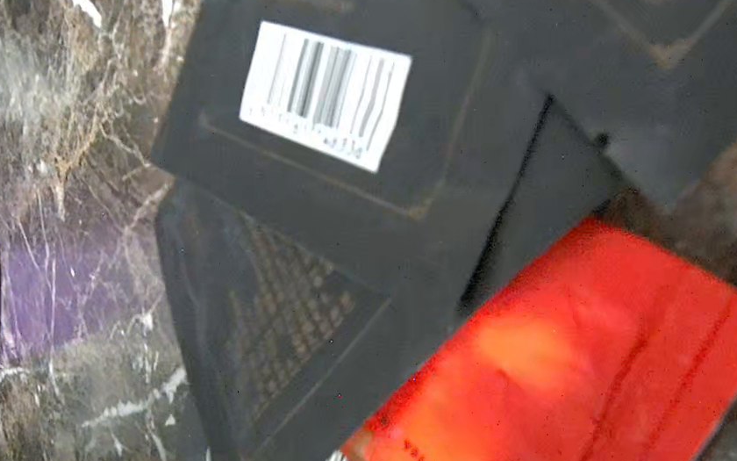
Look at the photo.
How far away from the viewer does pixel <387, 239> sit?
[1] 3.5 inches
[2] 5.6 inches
[1]

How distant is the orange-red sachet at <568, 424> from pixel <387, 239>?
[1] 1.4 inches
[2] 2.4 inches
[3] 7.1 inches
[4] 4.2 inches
[1]

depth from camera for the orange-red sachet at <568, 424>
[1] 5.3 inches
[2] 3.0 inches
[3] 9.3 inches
[2]

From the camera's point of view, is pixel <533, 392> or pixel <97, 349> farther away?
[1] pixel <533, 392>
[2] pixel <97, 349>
[2]

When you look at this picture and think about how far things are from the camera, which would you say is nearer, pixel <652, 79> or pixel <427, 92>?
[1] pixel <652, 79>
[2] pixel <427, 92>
[1]

